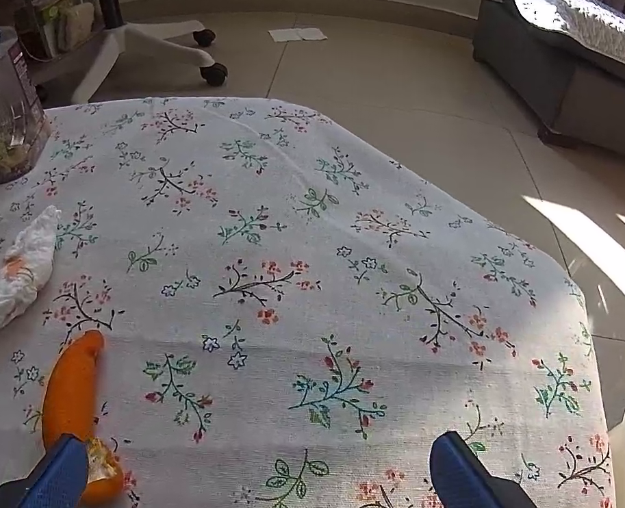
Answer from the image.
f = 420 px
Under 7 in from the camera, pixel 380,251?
Nope

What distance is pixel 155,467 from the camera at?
16.9 cm

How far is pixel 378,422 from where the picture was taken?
18.7 cm

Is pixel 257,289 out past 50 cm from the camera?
Nope

